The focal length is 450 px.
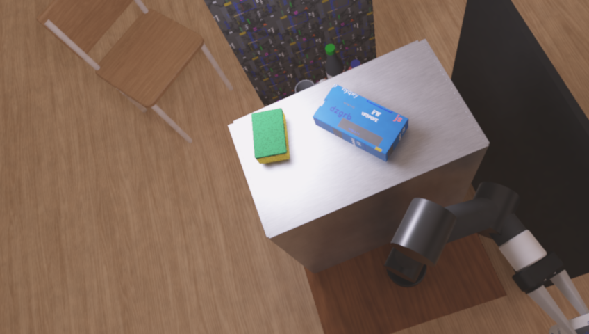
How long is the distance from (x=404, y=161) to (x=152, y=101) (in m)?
1.53

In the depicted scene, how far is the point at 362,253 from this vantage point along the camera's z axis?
137.8 cm

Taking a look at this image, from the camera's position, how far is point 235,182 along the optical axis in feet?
7.84

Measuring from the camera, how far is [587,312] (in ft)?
2.93

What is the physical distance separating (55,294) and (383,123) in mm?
2202

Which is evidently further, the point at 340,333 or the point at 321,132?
the point at 340,333

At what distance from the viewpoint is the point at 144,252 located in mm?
2359

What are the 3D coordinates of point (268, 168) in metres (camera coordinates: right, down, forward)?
(-0.055, 0.004, 0.952)

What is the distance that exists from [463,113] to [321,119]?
282 millimetres

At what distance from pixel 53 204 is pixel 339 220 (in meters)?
2.19

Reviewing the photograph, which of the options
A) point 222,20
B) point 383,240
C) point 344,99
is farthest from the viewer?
point 222,20

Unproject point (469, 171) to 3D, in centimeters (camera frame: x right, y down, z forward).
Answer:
(37.9, 1.0, 98.6)

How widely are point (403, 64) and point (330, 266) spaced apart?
0.68 meters

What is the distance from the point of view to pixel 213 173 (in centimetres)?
243.6

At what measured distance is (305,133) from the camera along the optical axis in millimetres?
963

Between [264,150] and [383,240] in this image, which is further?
[383,240]

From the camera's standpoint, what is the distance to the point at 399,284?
4.255 ft

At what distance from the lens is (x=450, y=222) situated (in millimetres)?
809

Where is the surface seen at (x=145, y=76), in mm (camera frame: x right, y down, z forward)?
(-713, -431, 2173)

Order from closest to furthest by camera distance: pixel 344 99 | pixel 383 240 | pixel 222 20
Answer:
pixel 344 99 → pixel 383 240 → pixel 222 20

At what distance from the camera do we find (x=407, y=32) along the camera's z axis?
2489 mm

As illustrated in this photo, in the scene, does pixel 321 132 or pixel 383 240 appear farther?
pixel 383 240

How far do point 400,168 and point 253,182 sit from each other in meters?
0.30
